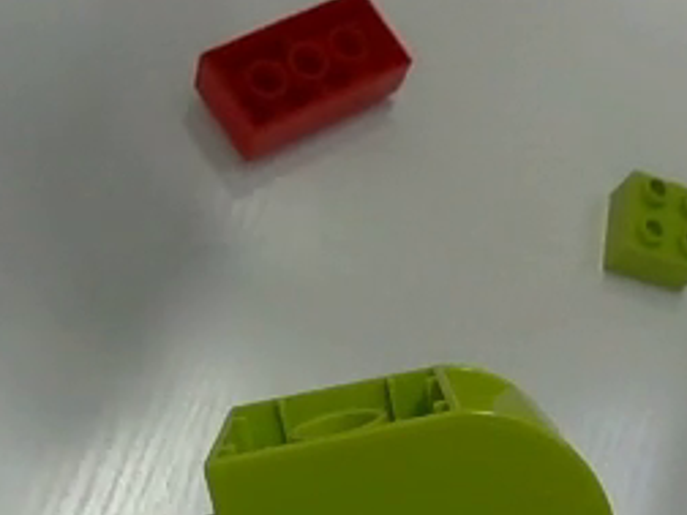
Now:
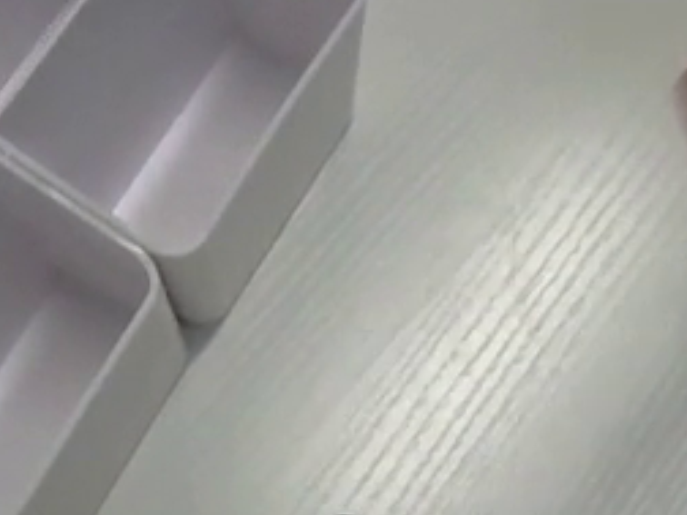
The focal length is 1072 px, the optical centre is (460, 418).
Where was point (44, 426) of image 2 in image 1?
out of view
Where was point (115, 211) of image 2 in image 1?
out of view
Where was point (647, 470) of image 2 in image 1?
hidden
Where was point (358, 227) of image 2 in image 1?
out of view
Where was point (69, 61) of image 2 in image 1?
out of view
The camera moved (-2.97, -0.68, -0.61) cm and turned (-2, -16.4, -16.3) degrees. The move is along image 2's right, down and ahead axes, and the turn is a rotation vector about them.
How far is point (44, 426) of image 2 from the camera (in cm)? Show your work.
In image 1: out of view, so can't triangulate
Depth by eye ≈ 31.1 cm
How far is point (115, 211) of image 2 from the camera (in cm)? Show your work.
In image 1: out of view, so can't triangulate
Depth by eye ≈ 32.5 cm
